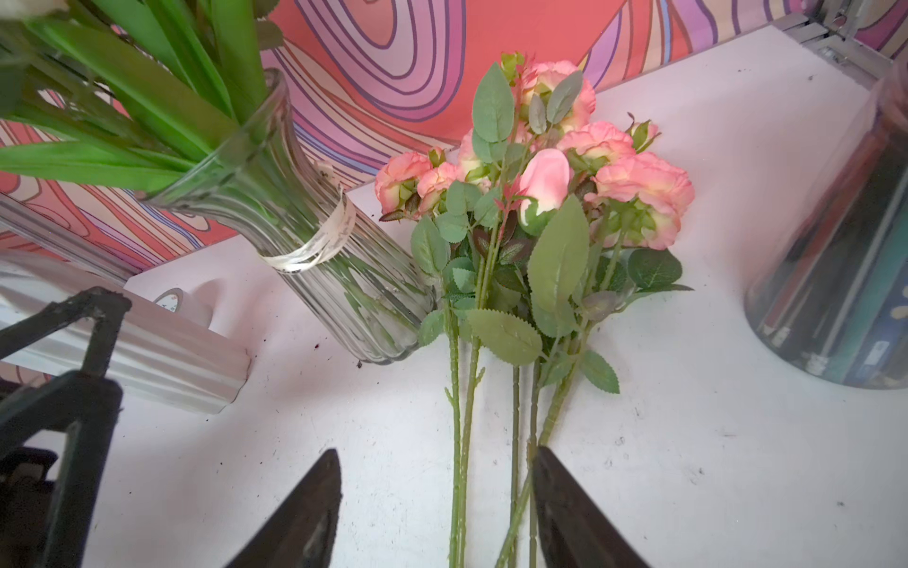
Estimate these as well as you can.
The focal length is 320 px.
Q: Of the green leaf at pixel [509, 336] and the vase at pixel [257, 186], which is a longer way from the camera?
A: green leaf
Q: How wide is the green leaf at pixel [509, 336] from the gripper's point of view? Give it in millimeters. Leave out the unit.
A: 29
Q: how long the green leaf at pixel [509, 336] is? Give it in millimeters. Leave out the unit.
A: 57
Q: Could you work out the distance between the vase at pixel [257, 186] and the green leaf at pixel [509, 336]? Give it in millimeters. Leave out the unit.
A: 178
